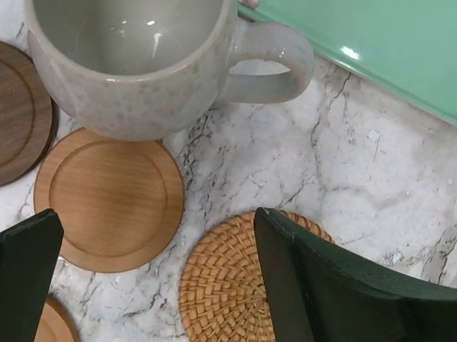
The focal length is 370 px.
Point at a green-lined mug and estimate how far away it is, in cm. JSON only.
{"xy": [138, 38], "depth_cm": 19.0}
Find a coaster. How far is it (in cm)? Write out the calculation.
Location: (113, 191)
Endpoints: (35, 191), (181, 216)
Span in the image = √((181 − 35)² + (216 − 191)²) = 148 px
Real span ≈ 8.8 cm
Depth = focal length × real span ÷ span in the image = 370 × 8.8 ÷ 148 = 22.0 cm
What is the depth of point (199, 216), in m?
0.229
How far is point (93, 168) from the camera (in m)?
0.220
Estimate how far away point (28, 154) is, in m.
0.218
